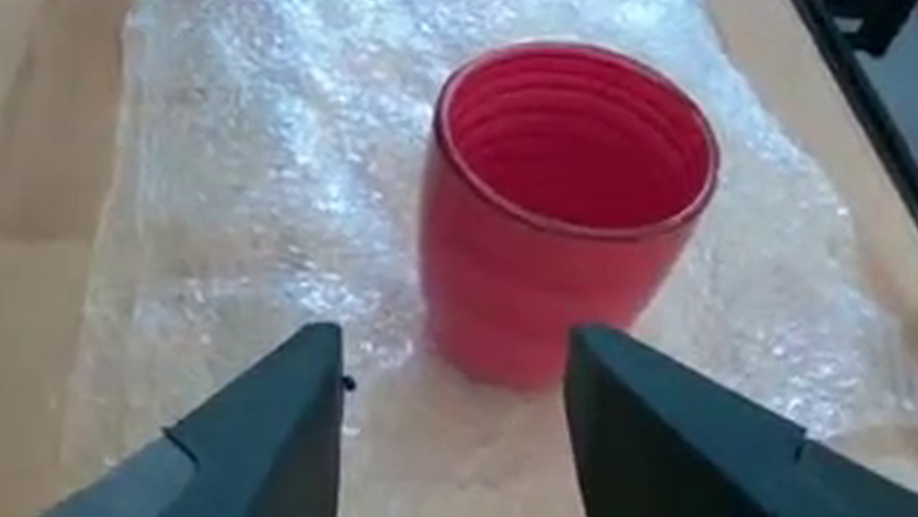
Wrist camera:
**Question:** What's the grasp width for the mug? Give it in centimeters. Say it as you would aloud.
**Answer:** eight centimetres

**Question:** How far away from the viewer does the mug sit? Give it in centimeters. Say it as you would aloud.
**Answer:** twenty-seven centimetres

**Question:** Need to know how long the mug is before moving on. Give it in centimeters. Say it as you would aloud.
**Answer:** twelve centimetres

